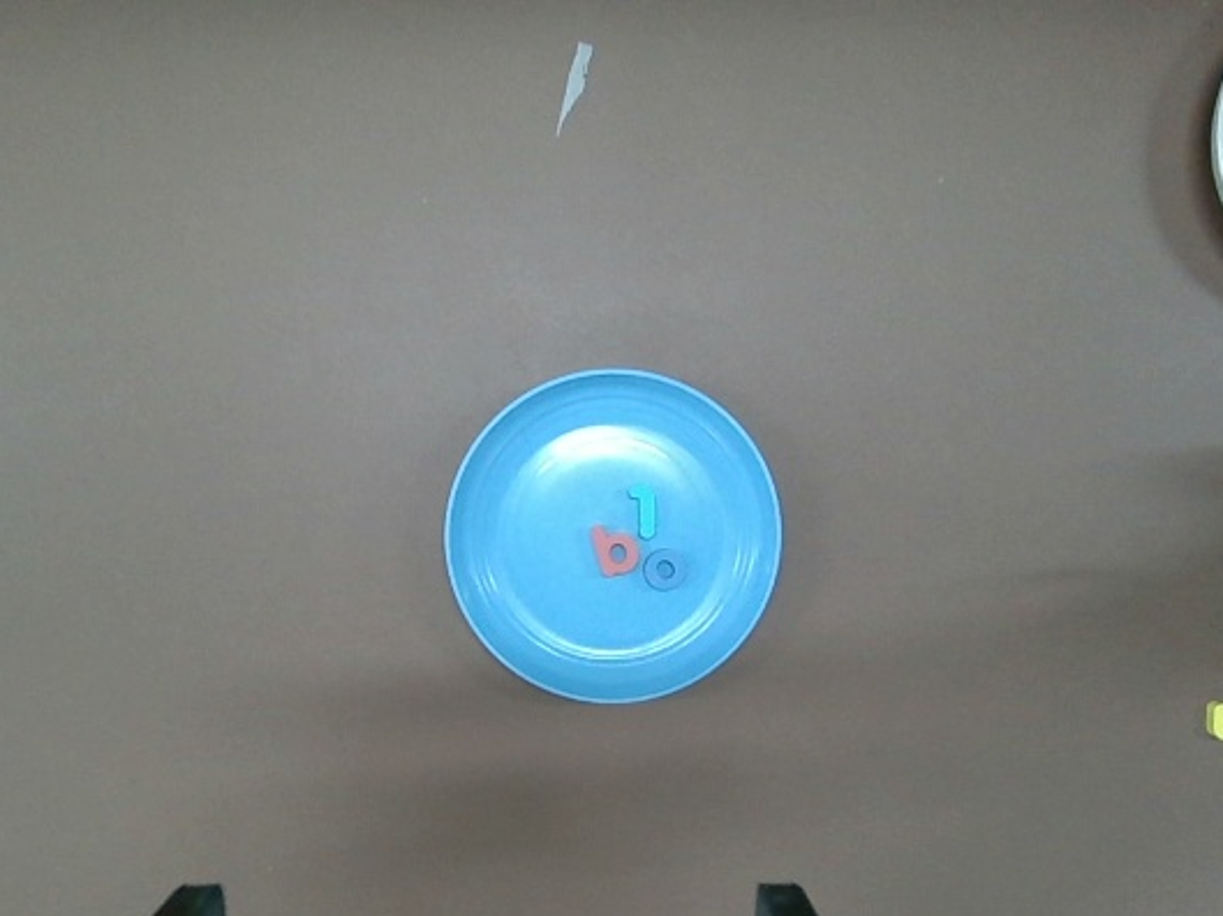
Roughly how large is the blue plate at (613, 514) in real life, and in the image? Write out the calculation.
Actual span ≈ 19.7 cm
Opposite edges: (447, 536), (780, 536)
Span in the image = 780 − 447 = 333 px
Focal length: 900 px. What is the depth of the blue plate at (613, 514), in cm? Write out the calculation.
Depth = focal length × actual span / span in the image = 900 × 19.7 / 333 = 53.2 cm
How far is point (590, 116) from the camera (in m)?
0.53
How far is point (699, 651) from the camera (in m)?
0.54
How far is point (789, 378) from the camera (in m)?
0.54
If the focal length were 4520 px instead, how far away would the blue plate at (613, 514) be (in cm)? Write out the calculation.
Depth = focal length × actual span / span in the image = 4520 × 19.7 / 333 = 267.4 cm
